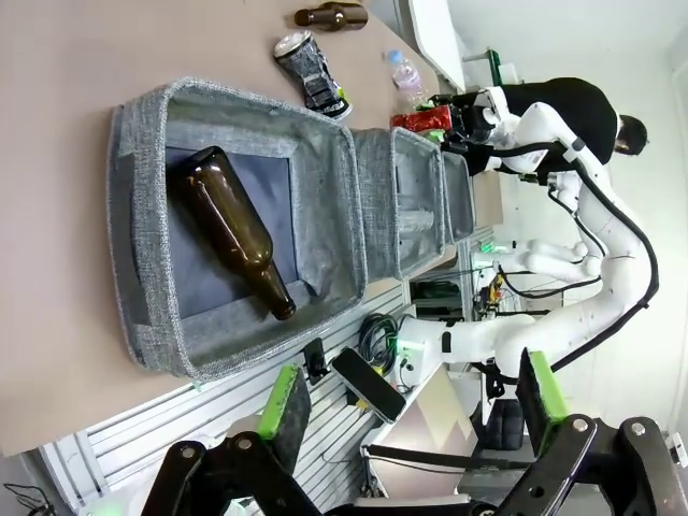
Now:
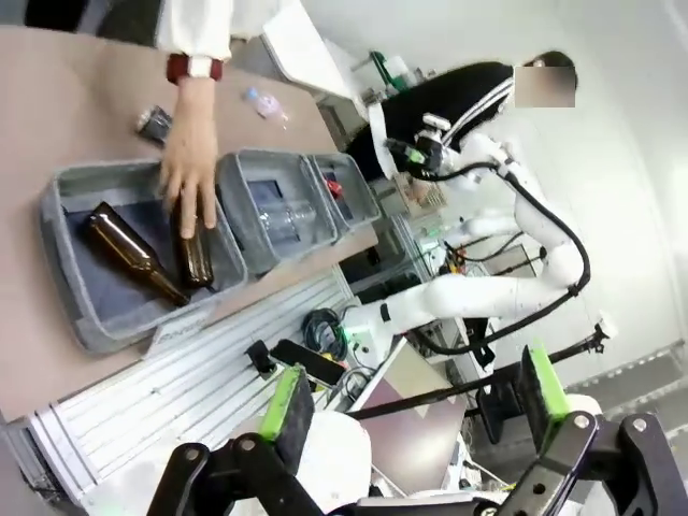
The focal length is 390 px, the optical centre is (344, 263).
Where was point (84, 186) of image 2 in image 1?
[192, 112]
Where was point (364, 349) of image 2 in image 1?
[409, 367]
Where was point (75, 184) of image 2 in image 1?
[183, 106]
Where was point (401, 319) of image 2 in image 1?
[460, 354]
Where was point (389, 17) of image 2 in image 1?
[510, 19]
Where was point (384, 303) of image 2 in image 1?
[448, 331]
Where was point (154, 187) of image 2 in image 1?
[279, 140]
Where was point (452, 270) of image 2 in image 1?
[491, 293]
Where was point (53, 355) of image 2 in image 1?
[90, 363]
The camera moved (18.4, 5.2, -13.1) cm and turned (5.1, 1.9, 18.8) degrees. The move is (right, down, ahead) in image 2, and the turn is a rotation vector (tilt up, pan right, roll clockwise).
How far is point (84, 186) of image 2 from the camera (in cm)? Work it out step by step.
In image 1: (192, 112)
Lens distortion: too large to triangulate
Depth: about 44.8 cm
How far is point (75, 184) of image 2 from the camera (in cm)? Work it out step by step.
In image 1: (183, 106)
Lens distortion: too large to triangulate
Depth: about 42.7 cm
